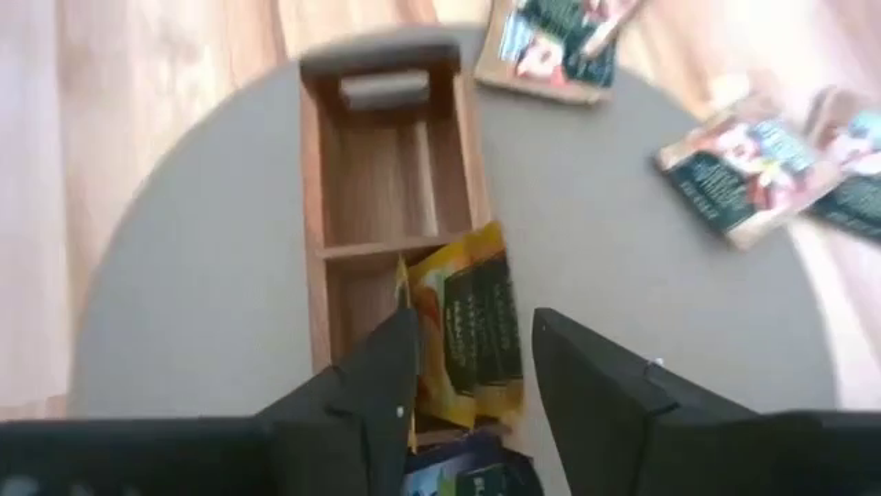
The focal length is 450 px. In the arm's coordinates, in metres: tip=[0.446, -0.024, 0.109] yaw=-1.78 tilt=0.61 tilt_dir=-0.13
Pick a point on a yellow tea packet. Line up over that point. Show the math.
Yellow tea packet: at (468, 331)
Going straight down, the gripper lands at: (474, 337)
Offset right in the picture ≈ -0.002 m
Offset up in the picture ≈ 0.002 m
Picture right, in the arm's axes = (cos(yaw), sin(yaw)) = (cos(-1.78), sin(-1.78)) = (-0.208, -0.978)
Picture up, in the arm's axes = (-sin(yaw), cos(yaw)) = (0.978, -0.208)
Move = offset right × picture right + offset up × picture up = -0.002 × (-0.208, -0.978) + 0.002 × (0.978, -0.208) = (0.002, 0.002) m
New position = tip + move = (0.446, -0.024) + (0.002, 0.002) = (0.448, -0.022) m
Length of the move = √(0.002² + 0.002²) = 0.003 m
Already lined up (within 0.02 m)? 0.003 < 0.02, so yes
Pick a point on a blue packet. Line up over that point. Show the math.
Blue packet: at (461, 476)
Going straight down, the gripper lands at: (474, 337)
Offset right in the picture ≈ -0.005 m
Offset up in the picture ≈ -0.047 m
Picture right, in the arm's axes = (cos(yaw), sin(yaw)) = (cos(-1.78), sin(-1.78)) = (-0.208, -0.978)
Picture up, in the arm's axes = (-sin(yaw), cos(yaw)) = (0.978, -0.208)
Move = offset right × picture right + offset up × picture up = -0.005 × (-0.208, -0.978) + (-0.047) × (0.978, -0.208) = (-0.045, 0.015) m
New position = tip + move = (0.446, -0.024) + (-0.045, 0.015) = (0.401, -0.009) m
Length of the move = √((-0.045)² + 0.015²) = 0.047 m
Already lined up (within 0.02 m)? 0.047 ≥ 0.02, so no
